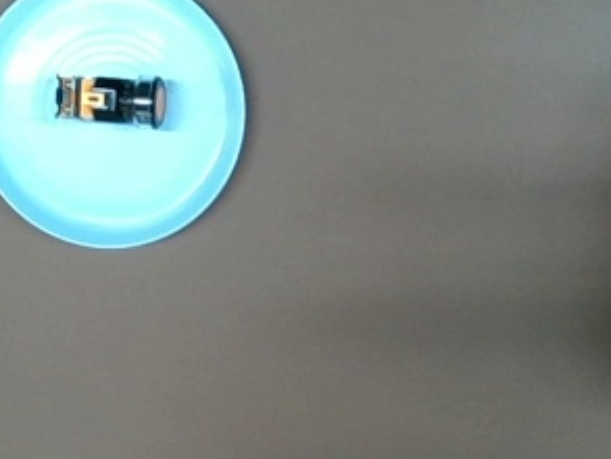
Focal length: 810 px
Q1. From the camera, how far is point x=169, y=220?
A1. 55.7 centimeters

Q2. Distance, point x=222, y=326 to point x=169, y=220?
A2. 8.7 centimeters

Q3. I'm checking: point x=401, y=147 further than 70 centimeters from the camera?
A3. no

